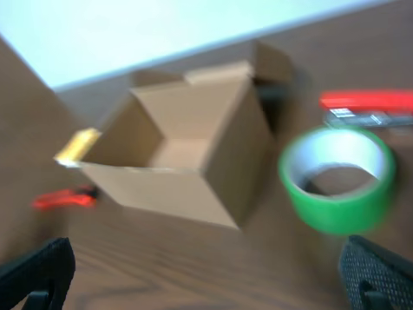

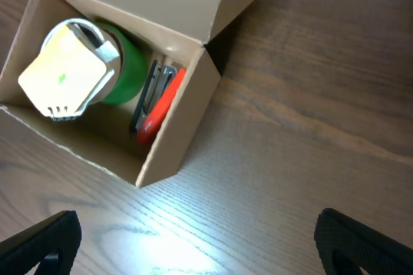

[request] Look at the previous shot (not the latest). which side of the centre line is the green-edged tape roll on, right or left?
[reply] right
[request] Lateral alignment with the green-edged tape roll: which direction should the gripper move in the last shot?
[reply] left
